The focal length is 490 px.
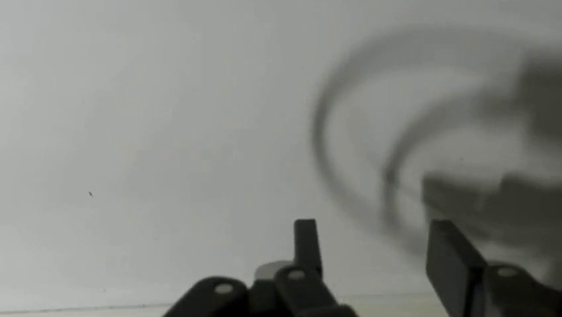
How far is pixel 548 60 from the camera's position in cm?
25.7

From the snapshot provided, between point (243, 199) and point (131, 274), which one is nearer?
point (243, 199)

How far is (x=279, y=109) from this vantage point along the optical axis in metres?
0.274

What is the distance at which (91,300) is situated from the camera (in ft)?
1.231

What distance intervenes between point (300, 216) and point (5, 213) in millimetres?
194

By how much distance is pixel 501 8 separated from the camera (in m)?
0.239

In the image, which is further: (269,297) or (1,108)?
(1,108)

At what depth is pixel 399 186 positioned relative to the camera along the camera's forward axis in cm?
31.1

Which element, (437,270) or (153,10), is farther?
(153,10)

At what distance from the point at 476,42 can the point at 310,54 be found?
8.4cm

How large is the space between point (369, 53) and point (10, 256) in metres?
0.283

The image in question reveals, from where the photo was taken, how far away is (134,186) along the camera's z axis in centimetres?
30.8

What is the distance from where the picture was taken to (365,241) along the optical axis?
13.48 inches

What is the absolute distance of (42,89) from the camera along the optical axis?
265 millimetres

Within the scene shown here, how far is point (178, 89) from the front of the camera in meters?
0.266

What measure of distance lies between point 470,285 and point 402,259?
0.759 ft

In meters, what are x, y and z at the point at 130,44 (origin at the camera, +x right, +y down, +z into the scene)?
(-0.076, -0.057, 0.250)

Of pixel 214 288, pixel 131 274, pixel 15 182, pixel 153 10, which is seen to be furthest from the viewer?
pixel 131 274

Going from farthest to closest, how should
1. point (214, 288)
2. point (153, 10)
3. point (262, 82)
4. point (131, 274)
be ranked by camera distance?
point (131, 274)
point (262, 82)
point (153, 10)
point (214, 288)

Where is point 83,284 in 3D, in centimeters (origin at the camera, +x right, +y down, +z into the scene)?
(-14.9, 9.6, 36.5)

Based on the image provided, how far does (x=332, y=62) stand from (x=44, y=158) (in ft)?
0.588

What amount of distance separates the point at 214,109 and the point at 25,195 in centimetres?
14.0

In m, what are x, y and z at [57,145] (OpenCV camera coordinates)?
(-0.130, -0.007, 0.287)
